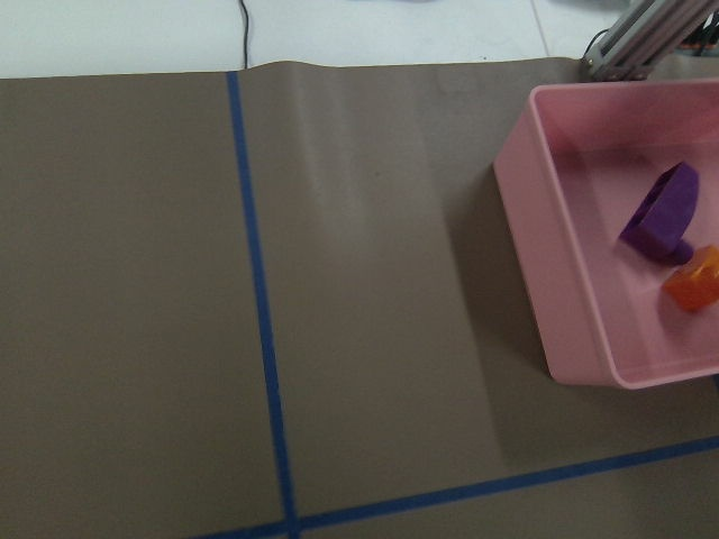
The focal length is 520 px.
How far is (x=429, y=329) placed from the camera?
1.472 feet

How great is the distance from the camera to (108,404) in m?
0.395

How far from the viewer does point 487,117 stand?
0.518 metres

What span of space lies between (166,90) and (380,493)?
0.393 m

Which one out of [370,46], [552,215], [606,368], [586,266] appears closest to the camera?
[606,368]

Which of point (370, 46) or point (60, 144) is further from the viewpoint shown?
point (370, 46)

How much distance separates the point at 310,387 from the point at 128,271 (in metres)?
0.176

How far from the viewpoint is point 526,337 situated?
1.506ft

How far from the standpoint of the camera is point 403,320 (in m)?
0.447

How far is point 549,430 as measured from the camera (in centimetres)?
44.0

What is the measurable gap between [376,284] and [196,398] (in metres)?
0.173

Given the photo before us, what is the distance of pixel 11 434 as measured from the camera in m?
0.380

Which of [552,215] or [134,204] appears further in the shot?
[134,204]

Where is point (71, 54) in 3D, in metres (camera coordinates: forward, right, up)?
(0.589, -0.327, 0.247)

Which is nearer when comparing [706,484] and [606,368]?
[606,368]

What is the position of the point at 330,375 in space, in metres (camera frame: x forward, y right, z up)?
(0.426, -0.024, -0.084)

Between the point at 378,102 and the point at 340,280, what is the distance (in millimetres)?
182

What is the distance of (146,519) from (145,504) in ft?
0.033

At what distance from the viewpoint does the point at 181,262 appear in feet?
1.420

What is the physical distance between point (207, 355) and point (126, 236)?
0.396 feet

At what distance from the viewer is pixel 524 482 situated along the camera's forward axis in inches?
16.72

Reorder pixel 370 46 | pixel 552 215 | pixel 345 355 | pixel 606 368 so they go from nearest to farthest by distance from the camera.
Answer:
pixel 606 368
pixel 552 215
pixel 345 355
pixel 370 46

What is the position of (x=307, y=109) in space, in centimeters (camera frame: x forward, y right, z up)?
(48.9, -4.9, 15.3)
